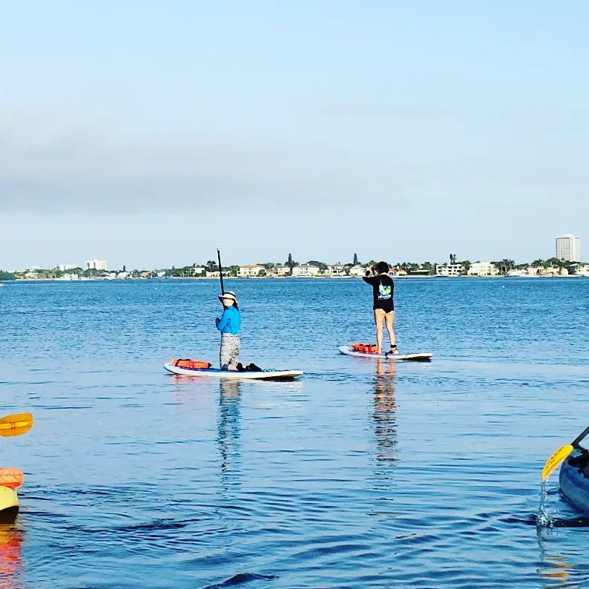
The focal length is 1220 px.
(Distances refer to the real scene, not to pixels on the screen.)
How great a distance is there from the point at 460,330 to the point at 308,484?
5244 cm

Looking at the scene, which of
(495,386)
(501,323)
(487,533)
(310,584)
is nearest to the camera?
(310,584)

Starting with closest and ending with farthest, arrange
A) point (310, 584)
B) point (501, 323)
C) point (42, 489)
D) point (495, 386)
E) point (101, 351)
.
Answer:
point (310, 584) < point (42, 489) < point (495, 386) < point (101, 351) < point (501, 323)

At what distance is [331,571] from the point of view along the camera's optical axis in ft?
42.5

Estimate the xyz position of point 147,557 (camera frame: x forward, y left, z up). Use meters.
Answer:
(13.53, 1.62, -2.89)

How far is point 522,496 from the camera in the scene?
17.4m

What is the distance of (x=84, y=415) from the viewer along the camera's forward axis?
27776 millimetres

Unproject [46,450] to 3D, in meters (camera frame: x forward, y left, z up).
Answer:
(22.11, 4.50, -2.83)

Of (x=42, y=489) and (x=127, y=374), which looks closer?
(x=42, y=489)

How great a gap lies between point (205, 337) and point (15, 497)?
50338 mm

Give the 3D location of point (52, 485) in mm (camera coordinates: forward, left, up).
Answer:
(18333, 3638, -2866)

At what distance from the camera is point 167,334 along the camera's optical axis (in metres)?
67.8

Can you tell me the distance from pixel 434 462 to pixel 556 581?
786 centimetres

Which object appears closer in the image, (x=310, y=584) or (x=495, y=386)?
(x=310, y=584)

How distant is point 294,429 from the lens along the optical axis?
983 inches

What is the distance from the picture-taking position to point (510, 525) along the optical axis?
50.7 ft

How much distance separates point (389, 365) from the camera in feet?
134

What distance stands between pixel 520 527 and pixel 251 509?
352 cm

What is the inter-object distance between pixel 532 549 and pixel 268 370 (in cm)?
2403

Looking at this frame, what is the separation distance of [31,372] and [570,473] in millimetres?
26668

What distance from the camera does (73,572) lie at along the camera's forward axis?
12.9 meters

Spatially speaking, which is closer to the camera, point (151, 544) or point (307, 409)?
point (151, 544)

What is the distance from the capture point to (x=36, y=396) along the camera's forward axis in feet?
106
